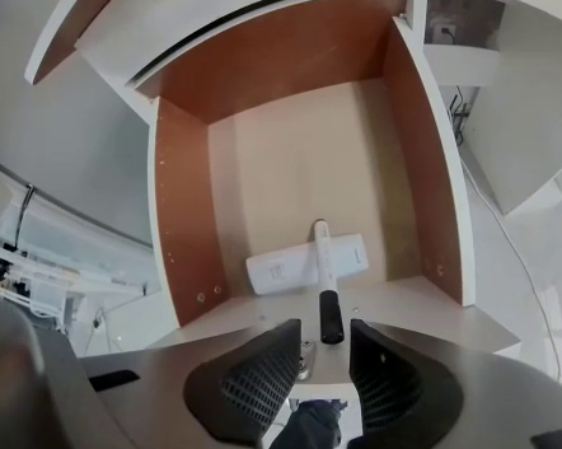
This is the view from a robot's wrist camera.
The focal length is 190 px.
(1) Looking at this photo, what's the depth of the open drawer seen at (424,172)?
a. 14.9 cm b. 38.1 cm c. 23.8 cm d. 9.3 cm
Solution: a
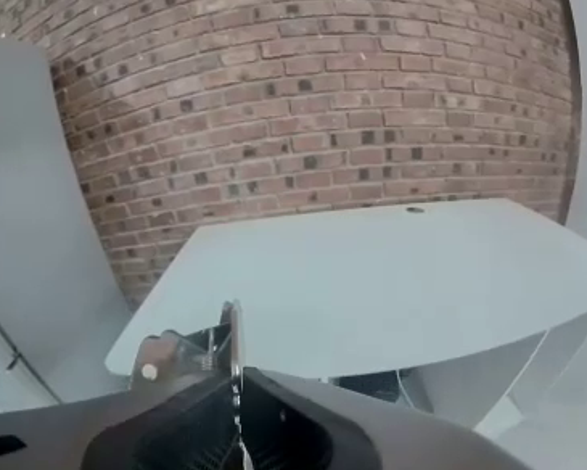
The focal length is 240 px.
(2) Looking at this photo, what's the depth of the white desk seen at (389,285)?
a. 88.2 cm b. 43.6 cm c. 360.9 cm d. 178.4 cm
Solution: b
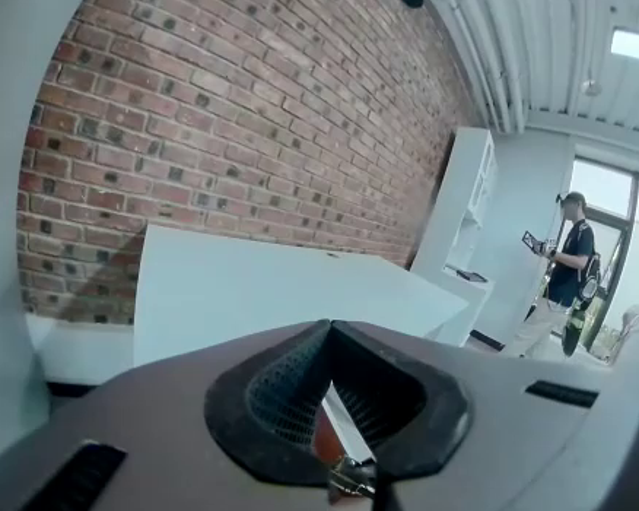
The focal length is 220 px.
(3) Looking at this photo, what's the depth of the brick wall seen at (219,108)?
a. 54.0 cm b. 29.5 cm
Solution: a
